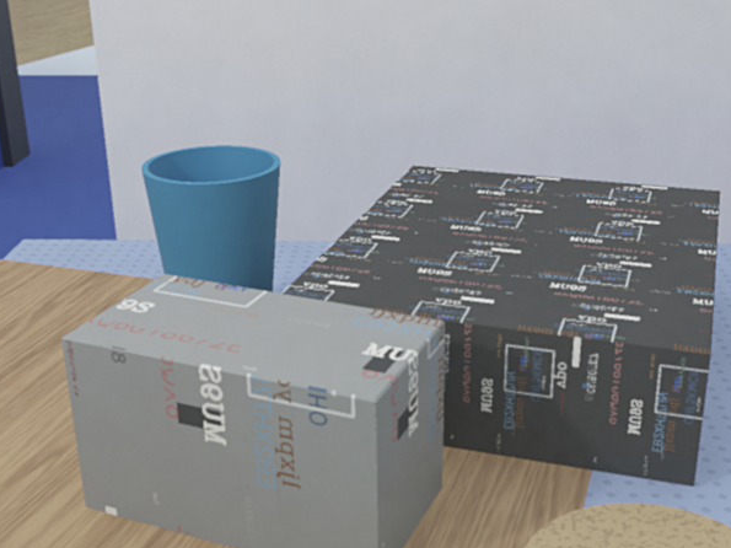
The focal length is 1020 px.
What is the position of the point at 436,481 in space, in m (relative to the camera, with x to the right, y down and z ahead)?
(0.028, 0.082, 0.403)

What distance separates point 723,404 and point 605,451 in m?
0.088

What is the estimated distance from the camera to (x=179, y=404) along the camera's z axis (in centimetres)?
36.4

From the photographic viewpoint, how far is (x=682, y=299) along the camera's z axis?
431 millimetres

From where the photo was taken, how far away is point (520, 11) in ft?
2.745

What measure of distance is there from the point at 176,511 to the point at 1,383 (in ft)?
0.531

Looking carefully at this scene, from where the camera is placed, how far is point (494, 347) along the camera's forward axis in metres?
0.414

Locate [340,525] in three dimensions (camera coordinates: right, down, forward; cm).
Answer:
(-0.8, 8.7, 35.3)

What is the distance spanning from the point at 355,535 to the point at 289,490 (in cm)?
2.8

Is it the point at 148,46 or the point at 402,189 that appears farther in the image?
the point at 148,46

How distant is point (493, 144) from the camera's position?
88.1 cm

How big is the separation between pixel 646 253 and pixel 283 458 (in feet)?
0.717

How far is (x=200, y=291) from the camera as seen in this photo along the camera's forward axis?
0.412m

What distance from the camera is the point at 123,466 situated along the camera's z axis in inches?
15.23

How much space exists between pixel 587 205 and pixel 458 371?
0.166 m

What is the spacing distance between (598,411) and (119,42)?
1.972 feet

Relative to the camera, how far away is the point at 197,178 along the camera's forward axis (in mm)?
535

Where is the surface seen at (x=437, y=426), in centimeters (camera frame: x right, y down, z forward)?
(2.8, 5.9, 39.4)

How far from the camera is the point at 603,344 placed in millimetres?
398
